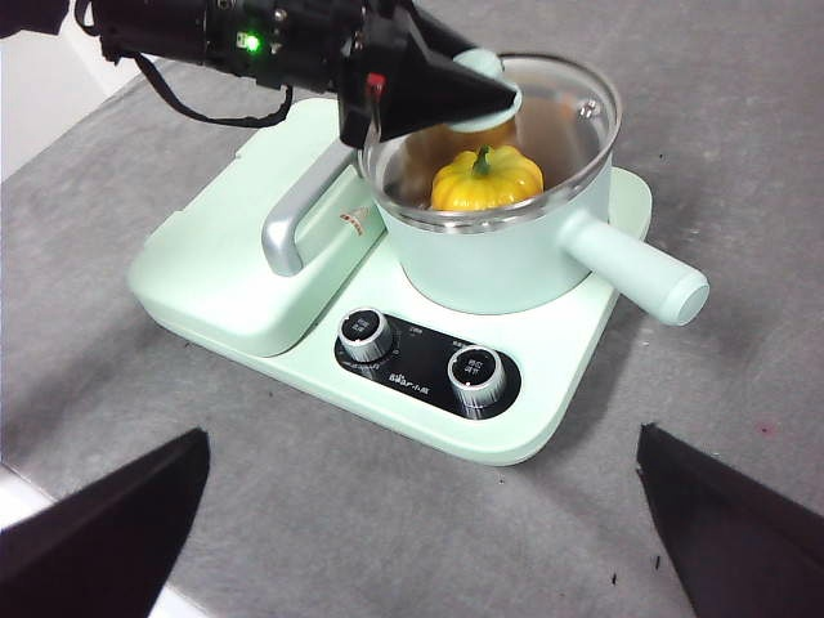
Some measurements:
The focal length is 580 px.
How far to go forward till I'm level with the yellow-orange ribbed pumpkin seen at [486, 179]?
It's 11.8 in.
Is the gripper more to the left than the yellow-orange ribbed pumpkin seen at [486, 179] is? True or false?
true
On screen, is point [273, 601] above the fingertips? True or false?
False.
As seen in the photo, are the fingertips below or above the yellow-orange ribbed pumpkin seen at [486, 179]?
In the photo, the fingertips are below the yellow-orange ribbed pumpkin seen at [486, 179].
